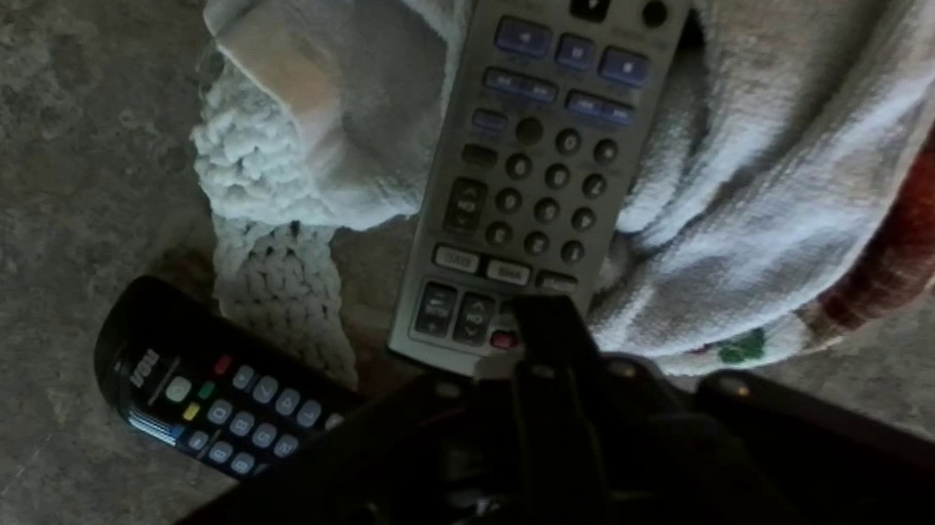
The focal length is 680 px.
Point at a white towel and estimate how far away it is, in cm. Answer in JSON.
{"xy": [793, 99], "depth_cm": 16.6}
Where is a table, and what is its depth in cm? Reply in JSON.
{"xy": [9, 147], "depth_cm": 22.6}
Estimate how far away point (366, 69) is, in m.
0.182
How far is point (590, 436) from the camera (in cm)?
10.0
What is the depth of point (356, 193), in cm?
19.1
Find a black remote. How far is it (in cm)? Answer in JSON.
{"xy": [225, 397], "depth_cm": 22.2}
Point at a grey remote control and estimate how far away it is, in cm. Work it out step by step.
Position in the image: (536, 183)
Edges: (449, 107), (639, 158)
Apparent span = √((639 - 449)² + (158 - 107)²) = 197 px
Real span ≈ 4.9 cm
Distance = focal length · real span / apparent span = 680 · 4.9 / 197 = 16.9 cm
